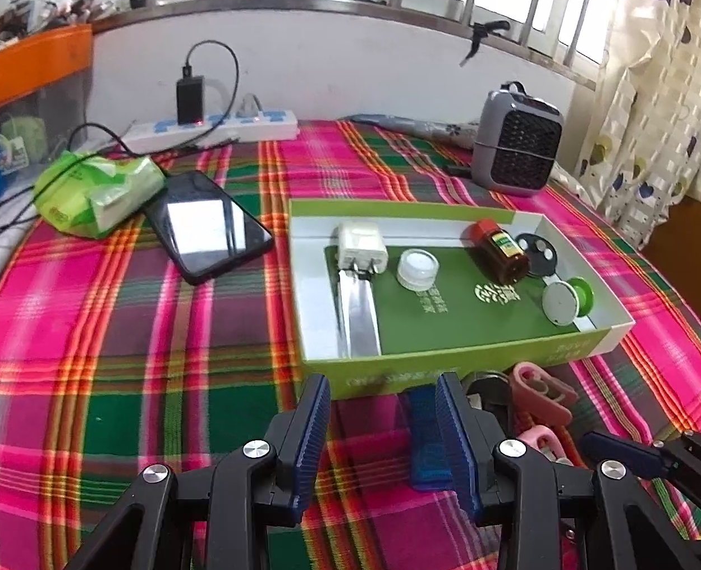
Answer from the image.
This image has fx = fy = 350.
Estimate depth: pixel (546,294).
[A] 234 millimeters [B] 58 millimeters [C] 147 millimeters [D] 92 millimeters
[A]
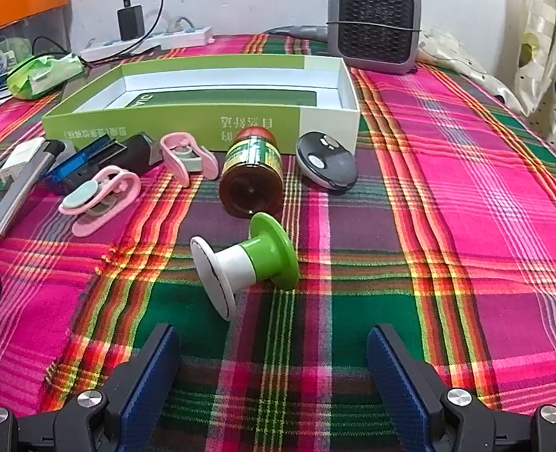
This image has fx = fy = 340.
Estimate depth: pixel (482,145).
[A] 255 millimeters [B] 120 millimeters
[A]
